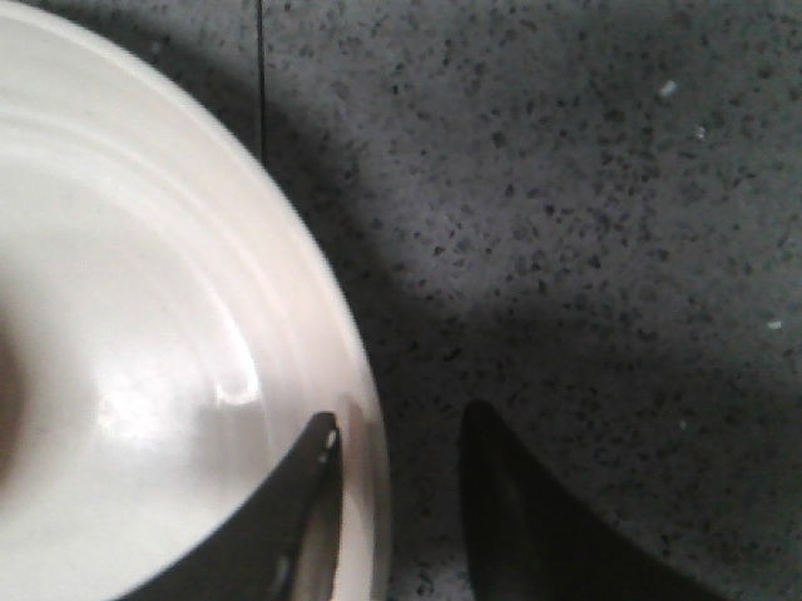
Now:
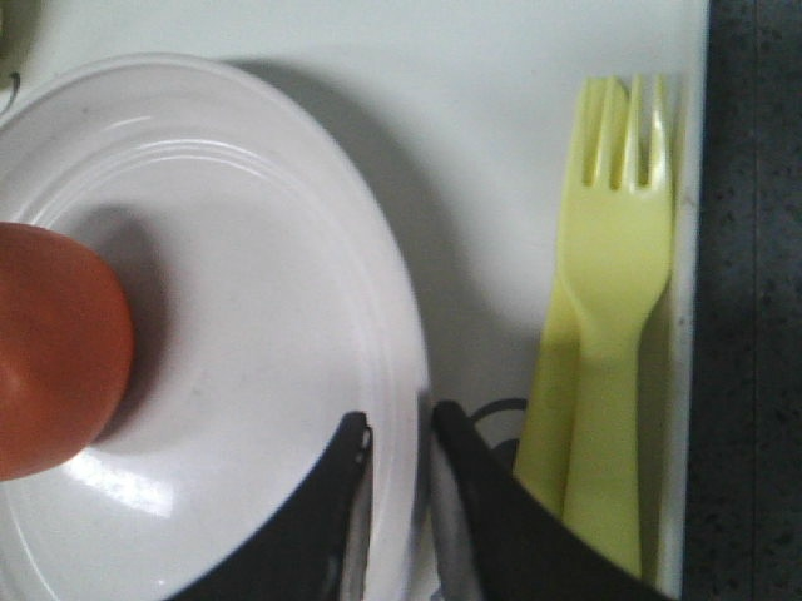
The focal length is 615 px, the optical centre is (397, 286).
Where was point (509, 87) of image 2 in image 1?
out of view
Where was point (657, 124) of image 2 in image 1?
out of view
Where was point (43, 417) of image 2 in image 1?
out of view
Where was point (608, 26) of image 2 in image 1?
out of view
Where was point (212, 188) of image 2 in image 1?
out of view
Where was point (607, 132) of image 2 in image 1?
out of view
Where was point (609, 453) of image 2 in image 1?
out of view
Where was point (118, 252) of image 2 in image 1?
out of view
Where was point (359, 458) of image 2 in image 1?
on the gripper
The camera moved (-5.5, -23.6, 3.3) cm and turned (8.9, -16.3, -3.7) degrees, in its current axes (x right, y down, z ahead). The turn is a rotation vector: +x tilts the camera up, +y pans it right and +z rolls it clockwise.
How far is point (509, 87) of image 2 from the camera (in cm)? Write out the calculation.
Match in image 1: out of view, so can't triangulate
Estimated depth ≈ 16.3 cm
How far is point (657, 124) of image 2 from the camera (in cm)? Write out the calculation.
Match in image 1: out of view, so can't triangulate
Estimated depth ≈ 13.9 cm
